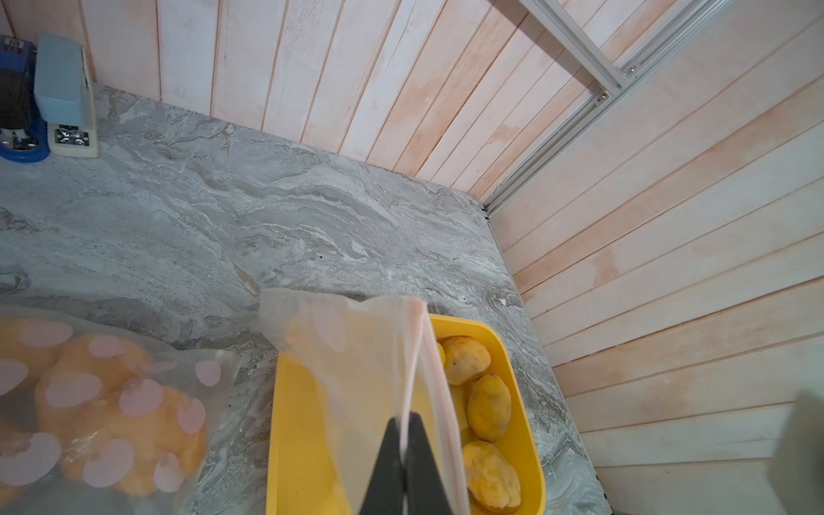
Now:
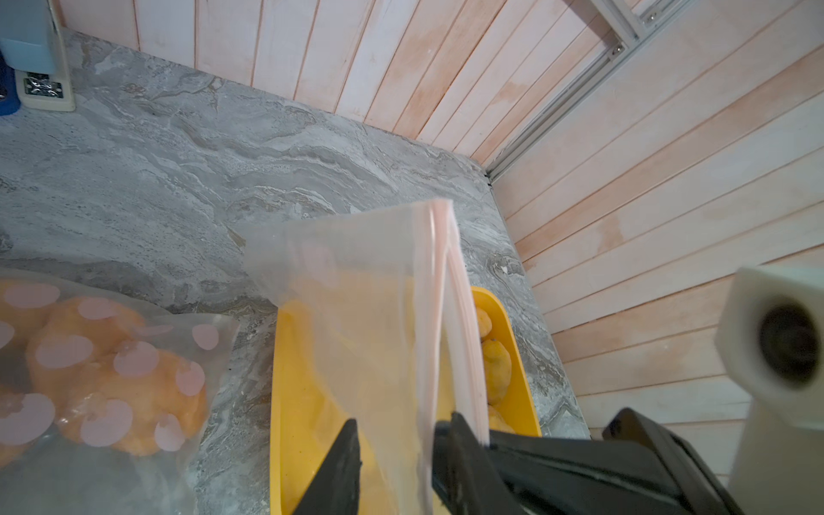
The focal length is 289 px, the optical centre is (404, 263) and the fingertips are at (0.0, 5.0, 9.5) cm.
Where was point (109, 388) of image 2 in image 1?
[113, 427]
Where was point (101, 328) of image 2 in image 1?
[109, 366]
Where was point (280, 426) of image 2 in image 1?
[277, 468]
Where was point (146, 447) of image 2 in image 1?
[145, 488]
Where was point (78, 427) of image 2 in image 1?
[81, 467]
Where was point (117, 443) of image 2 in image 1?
[117, 483]
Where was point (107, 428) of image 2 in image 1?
[109, 468]
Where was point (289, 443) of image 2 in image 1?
[286, 484]
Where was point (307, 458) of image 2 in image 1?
[303, 500]
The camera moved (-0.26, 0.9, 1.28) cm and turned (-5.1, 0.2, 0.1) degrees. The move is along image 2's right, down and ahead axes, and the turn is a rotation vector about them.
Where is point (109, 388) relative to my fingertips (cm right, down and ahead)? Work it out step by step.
Same point in image 1: (113, 427)
Lens distortion: small
With the camera's turn undone = (113, 427) rotated by (5.1, -0.2, -0.1) degrees = (124, 396)
Shift in x = 124 - 109 = 15 px
Pixels from centre = 124 - 404 = -280 px
Depth = (focal length * move right - pixels from centre * move ahead) / shift = (289 * (-0.26) - (-280) * 1.28) / 15 = (-75.14 - (-358.4)) / 15 = 283.26 / 15 = 18.9 cm
Right of the camera: about -19.4 cm
Down from the camera: about 7.7 cm
Offset = (right, down, depth) - fingertips = (-19.4, 7.7, 18.9) - (0.0, 5.0, 9.5) = (-19.4, 2.7, 9.4) cm
Between the fingers? no
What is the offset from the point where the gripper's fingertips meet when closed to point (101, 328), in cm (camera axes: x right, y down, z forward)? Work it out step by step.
Same point in image 1: (109, 366)
Lens distortion: small
With the camera's turn undone = (109, 366) rotated by (5.1, -0.2, -0.1) degrees = (115, 339)
Shift in x = 115 - 101 = 14 px
Pixels from centre = 115 - 404 = -289 px
Depth = (focal length * move right - pixels from centre * move ahead) / shift = (289 * (-0.26) - (-289) * 1.28) / 14 = (-75.14 - (-369.92)) / 14 = 294.78 / 14 = 21.1 cm
Right of the camera: about -22.2 cm
Down from the camera: about 4.5 cm
Offset = (right, down, depth) - fingertips = (-22.2, 4.5, 21.1) - (0.0, 5.0, 9.5) = (-22.2, -0.5, 11.6) cm
Between the fingers? no
